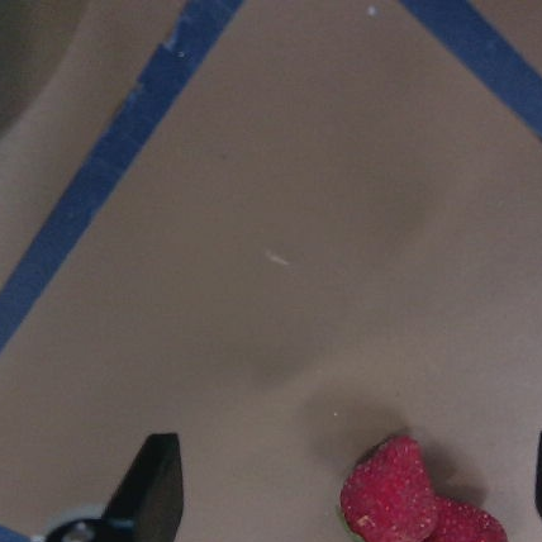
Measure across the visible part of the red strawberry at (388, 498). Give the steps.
True size ≈ 2.9 cm
Endpoints: (342, 513), (430, 485)
Apparent size = √((430 - 342)² + (513 - 485)²) = 92 px
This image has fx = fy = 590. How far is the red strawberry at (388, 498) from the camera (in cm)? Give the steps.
Distance = focal length × true size / apparent size = 590 × 2.9 / 92 = 18.6 cm
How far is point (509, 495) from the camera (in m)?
0.21
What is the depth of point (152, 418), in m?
0.20
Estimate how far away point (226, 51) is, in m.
0.14
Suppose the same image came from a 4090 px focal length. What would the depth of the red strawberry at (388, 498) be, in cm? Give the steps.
Distance = focal length × true size / apparent size = 4090 × 2.9 / 92 = 128.9 cm
